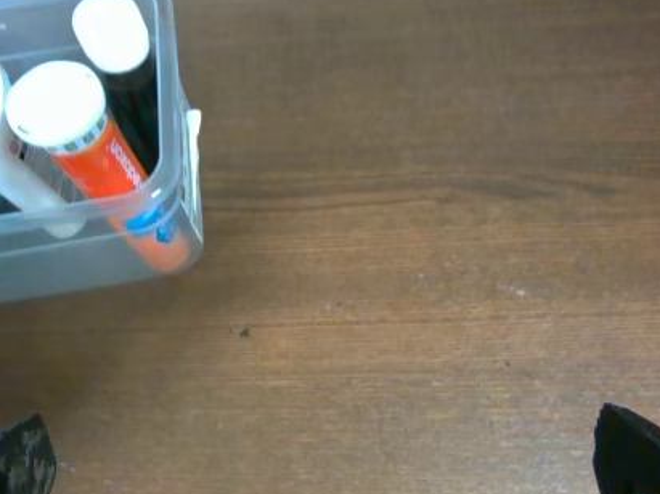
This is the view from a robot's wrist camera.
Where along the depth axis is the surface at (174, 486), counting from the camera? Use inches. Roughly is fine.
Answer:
10 in
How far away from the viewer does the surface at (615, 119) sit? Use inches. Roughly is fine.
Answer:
13 in
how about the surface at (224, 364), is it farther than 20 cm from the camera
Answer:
yes
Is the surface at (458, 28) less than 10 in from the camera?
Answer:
no
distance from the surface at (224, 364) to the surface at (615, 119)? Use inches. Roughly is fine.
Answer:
11 in
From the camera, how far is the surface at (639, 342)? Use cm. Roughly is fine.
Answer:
28 cm
